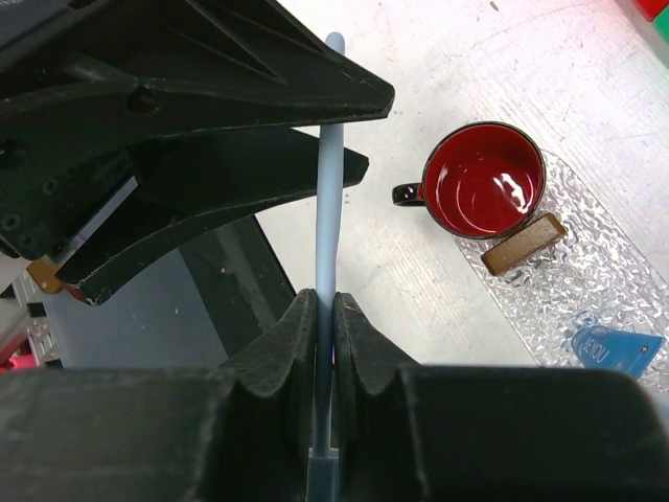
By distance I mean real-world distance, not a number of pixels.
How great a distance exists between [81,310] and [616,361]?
771 mm

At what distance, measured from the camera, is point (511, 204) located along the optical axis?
0.365 meters

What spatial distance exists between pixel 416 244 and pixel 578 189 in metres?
0.151

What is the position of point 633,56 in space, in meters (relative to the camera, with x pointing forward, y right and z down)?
(0.333, 0.247, -0.157)

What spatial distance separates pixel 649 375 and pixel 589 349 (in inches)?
4.55

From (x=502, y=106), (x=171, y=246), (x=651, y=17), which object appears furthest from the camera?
(x=502, y=106)

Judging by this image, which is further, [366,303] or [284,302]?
[284,302]

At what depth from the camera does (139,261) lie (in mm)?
152

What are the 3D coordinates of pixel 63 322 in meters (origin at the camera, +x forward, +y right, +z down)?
(0.739, -0.488, 0.133)

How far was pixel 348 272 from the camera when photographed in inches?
18.01

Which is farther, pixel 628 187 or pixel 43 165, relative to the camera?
pixel 628 187

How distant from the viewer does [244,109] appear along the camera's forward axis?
120 mm

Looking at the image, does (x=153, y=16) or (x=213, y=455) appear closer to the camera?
(x=213, y=455)

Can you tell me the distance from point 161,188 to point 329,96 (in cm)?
7.2

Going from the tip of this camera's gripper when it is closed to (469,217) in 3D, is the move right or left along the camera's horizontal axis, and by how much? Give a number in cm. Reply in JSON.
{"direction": "right", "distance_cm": 13.0}

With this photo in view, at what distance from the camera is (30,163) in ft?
0.316

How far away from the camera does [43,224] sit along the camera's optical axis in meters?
0.126

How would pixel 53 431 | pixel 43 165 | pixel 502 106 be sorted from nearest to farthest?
pixel 53 431 → pixel 43 165 → pixel 502 106

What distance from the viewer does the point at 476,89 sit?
39.5 centimetres

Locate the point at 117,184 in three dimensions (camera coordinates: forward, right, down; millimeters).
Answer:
(151, -79, -24)

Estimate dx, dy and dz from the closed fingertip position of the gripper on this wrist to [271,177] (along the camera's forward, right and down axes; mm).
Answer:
(12, -21, -47)

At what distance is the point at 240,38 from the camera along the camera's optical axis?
130mm

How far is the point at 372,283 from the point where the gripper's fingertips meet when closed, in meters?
0.298

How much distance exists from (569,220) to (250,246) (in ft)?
1.167

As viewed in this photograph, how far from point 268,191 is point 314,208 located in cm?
32.5

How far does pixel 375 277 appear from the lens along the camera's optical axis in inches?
17.38

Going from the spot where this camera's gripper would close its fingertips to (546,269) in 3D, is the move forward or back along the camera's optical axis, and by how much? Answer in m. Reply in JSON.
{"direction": "forward", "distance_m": 0.208}
